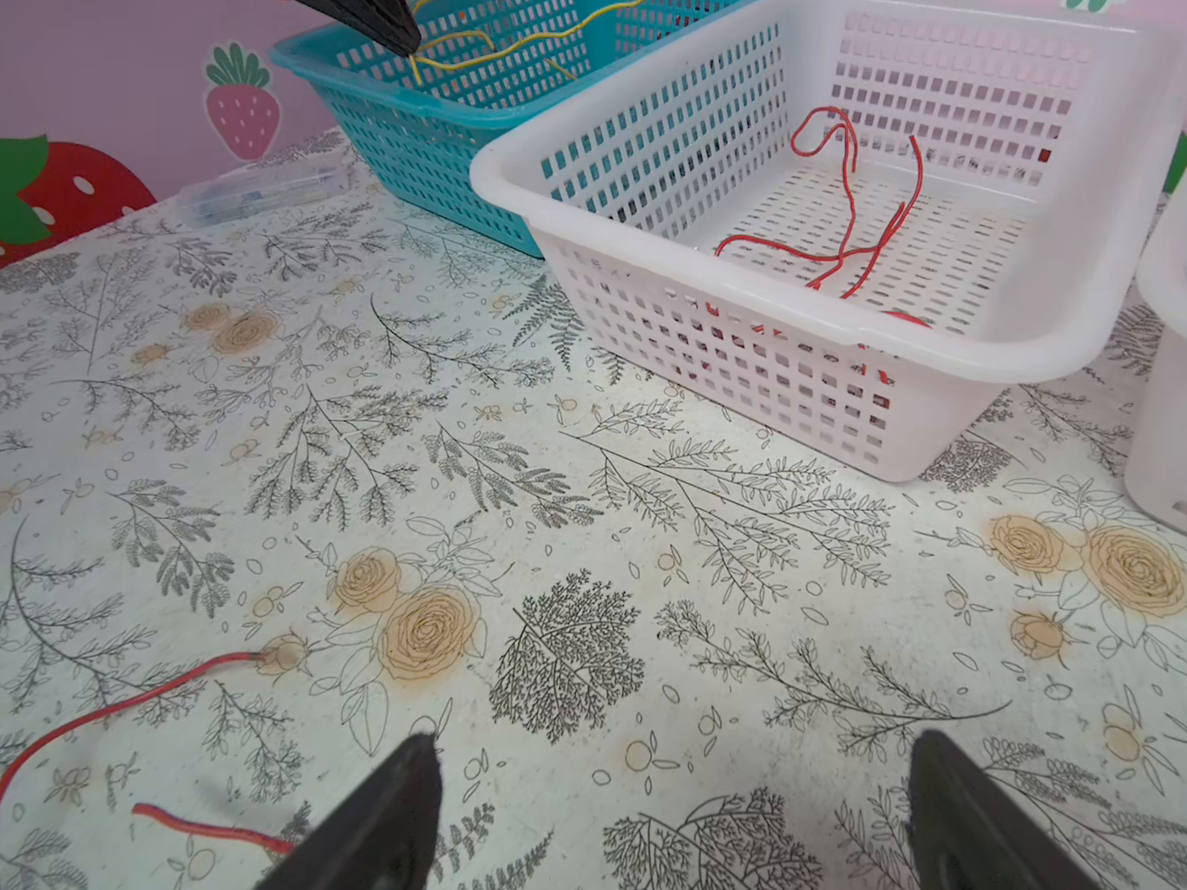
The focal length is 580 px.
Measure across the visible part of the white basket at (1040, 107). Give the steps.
True size ≈ 26.0 cm
Edge pixels: (474, 159), (1130, 273)
Size in pixels = sqrt((1130 - 474)^2 + (273 - 159)^2) = 666 px
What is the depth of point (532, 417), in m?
0.311
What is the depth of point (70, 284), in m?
0.423
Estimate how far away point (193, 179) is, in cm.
57.0
